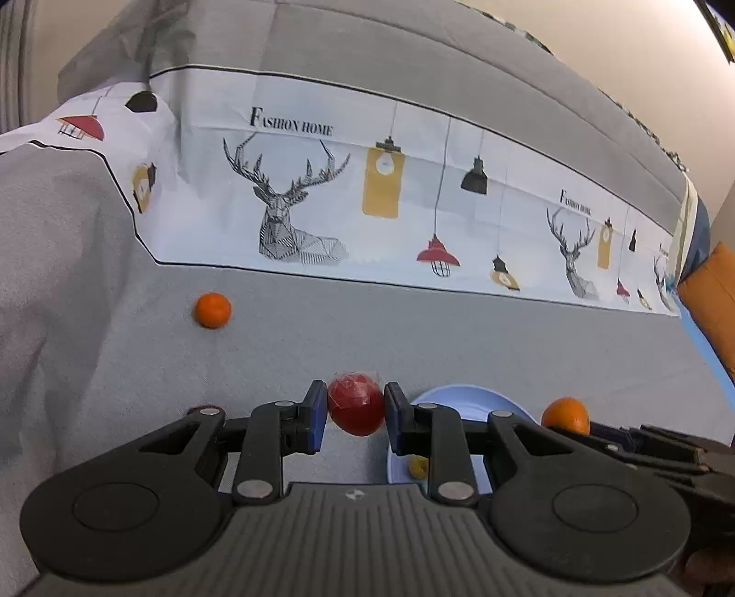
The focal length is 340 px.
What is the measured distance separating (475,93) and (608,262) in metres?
0.560

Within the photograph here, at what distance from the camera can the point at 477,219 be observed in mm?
563

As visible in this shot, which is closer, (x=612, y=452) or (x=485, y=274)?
(x=612, y=452)

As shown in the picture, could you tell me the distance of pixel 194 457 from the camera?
0.067 m

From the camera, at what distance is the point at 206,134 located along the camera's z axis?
40.8 cm

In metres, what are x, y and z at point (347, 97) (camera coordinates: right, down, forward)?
(-0.014, -0.317, 0.445)

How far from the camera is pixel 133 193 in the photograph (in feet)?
0.987

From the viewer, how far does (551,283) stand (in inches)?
23.96

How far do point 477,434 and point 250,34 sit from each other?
53.7 centimetres

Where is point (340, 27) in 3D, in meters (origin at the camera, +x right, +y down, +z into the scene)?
(-0.025, -0.422, 0.384)

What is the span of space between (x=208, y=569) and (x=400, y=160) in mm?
548

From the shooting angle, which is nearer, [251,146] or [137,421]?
[137,421]

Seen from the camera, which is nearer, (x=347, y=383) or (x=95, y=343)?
(x=347, y=383)

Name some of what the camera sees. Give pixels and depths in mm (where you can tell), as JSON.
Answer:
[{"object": "printed deer band", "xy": [294, 207]}, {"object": "small orange", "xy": [212, 310], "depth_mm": 316}, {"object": "grey bed cover", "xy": [322, 331], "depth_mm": 373}, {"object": "red fruit", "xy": [356, 409], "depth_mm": 134}]

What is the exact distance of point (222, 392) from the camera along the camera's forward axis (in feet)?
0.929

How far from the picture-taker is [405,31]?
40.6 cm

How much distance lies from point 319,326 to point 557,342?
38.4cm

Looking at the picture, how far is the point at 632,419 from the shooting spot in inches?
15.76
